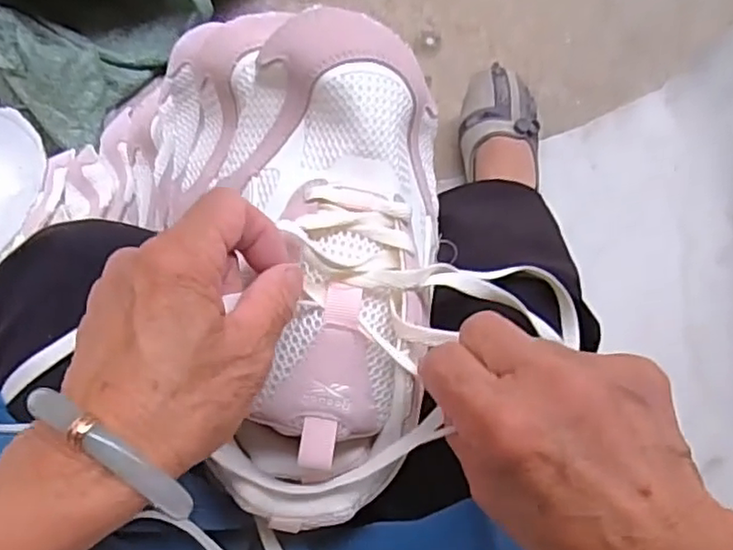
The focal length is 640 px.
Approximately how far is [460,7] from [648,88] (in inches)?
10.39

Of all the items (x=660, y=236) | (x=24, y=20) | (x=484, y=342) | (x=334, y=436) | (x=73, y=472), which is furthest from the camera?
(x=660, y=236)

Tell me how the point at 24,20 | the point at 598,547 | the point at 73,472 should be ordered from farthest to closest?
the point at 24,20, the point at 598,547, the point at 73,472

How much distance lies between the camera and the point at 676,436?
0.22 m

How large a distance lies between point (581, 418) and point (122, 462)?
0.14 meters

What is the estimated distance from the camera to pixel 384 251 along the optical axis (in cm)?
29.3

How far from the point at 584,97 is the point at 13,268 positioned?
0.74 m

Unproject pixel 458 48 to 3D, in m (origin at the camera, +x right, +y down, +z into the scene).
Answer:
(0.109, -0.274, 0.845)

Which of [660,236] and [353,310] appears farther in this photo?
[660,236]

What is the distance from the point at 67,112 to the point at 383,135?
46.0 cm

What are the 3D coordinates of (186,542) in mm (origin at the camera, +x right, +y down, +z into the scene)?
(-82, 122, 270)

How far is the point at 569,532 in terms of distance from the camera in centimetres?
20.3

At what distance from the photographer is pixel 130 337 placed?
201 millimetres

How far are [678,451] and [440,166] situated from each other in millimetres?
614

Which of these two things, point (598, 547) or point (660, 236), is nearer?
point (598, 547)

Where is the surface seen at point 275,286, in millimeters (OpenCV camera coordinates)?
(-37, 6, 249)

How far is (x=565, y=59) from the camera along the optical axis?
870mm

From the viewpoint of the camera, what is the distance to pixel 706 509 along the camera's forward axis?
21.0 centimetres

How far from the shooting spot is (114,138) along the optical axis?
0.55m

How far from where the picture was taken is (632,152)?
0.84 m

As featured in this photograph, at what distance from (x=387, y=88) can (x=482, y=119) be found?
46.1cm

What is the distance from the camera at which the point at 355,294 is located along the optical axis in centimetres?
28.3
